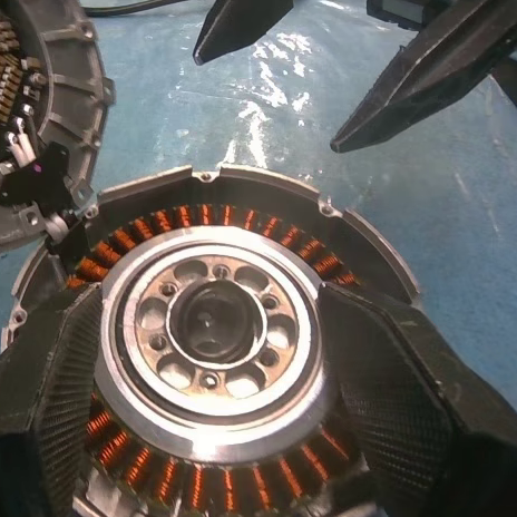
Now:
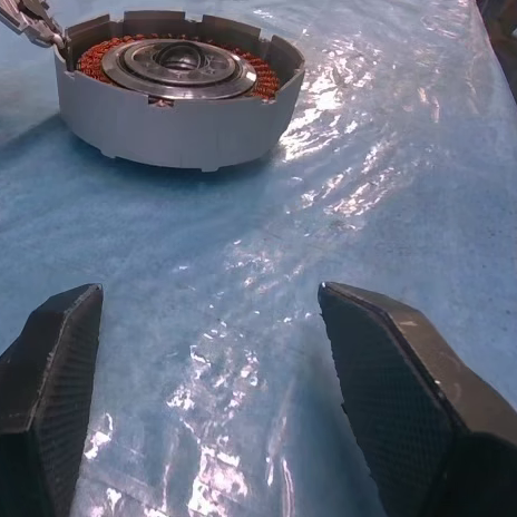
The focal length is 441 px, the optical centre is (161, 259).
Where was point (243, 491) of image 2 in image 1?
out of view
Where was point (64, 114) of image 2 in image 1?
hidden
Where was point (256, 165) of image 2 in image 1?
hidden
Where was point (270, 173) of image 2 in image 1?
hidden
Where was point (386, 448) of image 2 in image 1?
on the gripper
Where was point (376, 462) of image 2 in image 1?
on the gripper
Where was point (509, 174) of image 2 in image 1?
out of view
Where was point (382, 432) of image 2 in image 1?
on the gripper
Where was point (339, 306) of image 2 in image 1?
on the gripper
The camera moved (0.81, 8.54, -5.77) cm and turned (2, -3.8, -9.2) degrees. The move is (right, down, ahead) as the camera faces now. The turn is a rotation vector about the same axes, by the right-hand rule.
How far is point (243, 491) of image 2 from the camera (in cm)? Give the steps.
Match in image 1: out of view, so can't triangulate
Depth by eye ≈ 8.3 cm
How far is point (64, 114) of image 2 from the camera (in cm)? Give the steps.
Match in image 1: hidden, so can't triangulate
Depth by eye ≈ 16.1 cm
